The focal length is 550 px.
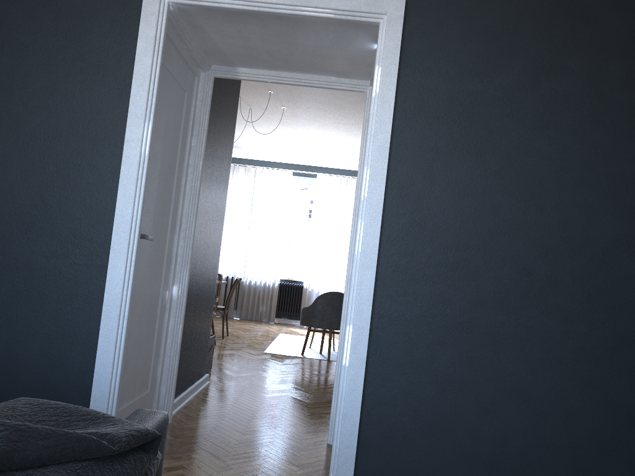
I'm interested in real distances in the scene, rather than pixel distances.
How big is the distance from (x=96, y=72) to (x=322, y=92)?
387 cm

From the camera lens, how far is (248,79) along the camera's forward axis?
345 centimetres

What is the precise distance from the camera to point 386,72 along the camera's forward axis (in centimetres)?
243

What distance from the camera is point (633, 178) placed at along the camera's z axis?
7.89 feet

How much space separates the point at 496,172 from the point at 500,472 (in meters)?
1.30

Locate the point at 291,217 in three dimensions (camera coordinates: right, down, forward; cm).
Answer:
(-50, -56, 1037)

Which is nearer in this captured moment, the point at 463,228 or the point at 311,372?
the point at 463,228

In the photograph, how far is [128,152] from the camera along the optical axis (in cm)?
245

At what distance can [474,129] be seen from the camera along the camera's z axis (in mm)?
2437

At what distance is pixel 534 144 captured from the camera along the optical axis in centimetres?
242

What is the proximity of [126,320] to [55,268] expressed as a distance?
40 cm

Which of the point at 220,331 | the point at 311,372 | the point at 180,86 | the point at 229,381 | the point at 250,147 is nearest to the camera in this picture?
the point at 180,86

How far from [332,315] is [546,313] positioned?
4169 millimetres

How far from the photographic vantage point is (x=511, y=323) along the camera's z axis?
2.39m

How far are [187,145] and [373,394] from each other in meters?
1.88

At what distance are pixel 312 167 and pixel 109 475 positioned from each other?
9276 millimetres

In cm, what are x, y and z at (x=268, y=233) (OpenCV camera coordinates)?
(-88, -23, 996)

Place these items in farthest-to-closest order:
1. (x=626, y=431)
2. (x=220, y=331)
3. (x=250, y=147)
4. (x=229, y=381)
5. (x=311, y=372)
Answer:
(x=250, y=147), (x=220, y=331), (x=311, y=372), (x=229, y=381), (x=626, y=431)

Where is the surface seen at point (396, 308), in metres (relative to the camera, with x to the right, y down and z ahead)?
(0.35, 0.27, 2.41)

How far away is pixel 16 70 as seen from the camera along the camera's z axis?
2.51 metres

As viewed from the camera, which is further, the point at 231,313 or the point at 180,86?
the point at 231,313

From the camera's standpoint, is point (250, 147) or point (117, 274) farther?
point (250, 147)

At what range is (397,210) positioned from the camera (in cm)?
243
